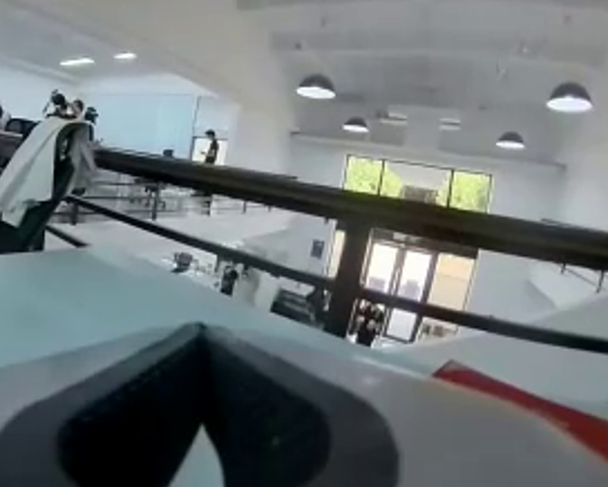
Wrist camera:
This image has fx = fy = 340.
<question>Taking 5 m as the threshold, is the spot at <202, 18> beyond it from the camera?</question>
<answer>no</answer>
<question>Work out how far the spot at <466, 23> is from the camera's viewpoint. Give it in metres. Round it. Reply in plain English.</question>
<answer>Depth: 4.1 m.</answer>
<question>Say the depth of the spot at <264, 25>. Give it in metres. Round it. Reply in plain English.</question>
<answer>I'd estimate 4.8 m.</answer>
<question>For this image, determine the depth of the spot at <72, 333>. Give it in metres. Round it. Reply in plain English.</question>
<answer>About 0.4 m.</answer>
